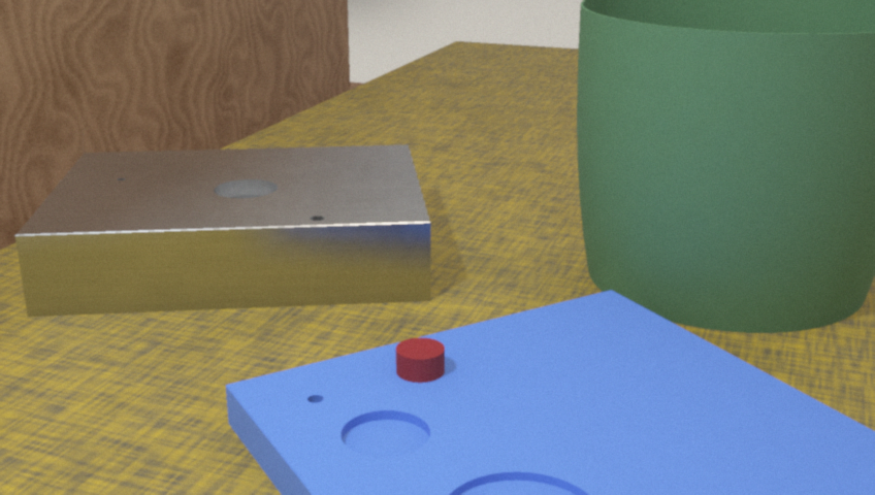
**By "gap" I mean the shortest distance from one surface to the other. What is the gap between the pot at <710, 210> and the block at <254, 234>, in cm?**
8.0 centimetres

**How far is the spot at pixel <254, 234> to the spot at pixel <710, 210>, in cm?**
21.3 centimetres

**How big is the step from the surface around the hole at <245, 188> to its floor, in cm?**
0.9 centimetres

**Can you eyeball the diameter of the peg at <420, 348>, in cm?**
1.9 centimetres

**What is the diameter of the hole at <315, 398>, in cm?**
0.6 centimetres

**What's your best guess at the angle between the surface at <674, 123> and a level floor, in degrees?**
88 degrees

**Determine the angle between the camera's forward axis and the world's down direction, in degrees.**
69 degrees

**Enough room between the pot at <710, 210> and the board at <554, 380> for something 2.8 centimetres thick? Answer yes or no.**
no

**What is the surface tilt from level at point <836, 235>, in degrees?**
84 degrees

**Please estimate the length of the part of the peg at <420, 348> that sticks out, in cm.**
1.0 centimetres

